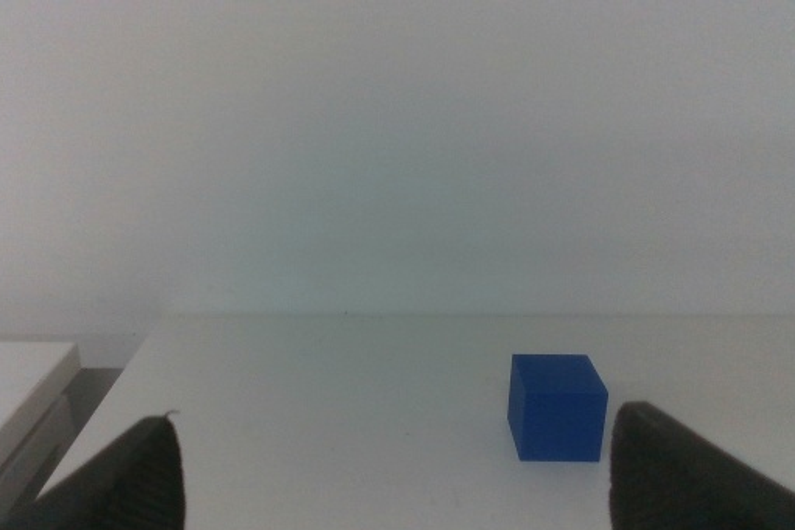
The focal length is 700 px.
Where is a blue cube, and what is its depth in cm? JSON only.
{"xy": [559, 407], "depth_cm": 43.5}
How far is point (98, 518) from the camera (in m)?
0.089
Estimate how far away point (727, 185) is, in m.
0.611
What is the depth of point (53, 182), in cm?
61.1
